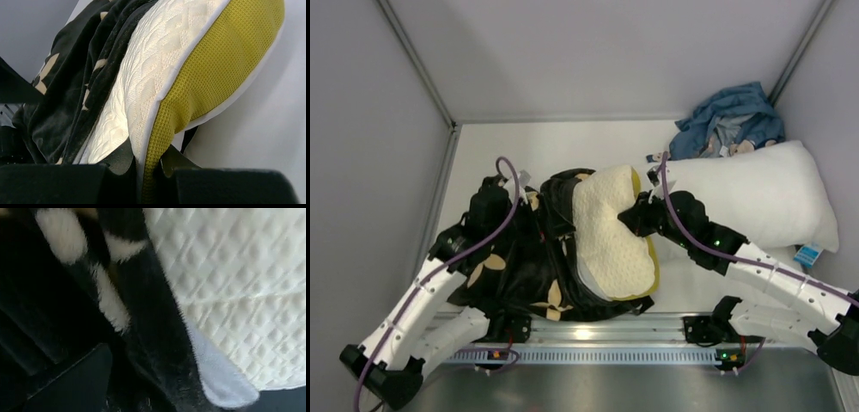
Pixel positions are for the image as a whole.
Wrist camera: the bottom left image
Q: What forward advance puts the fingertips level with the pillow at pixel x=288, y=252, in millimetres? Roughly is fine. Digits only.
A: 58
Q: Does the extended centerline of the gripper come within 30 mm of the pillow at pixel x=288, y=252?
A: no
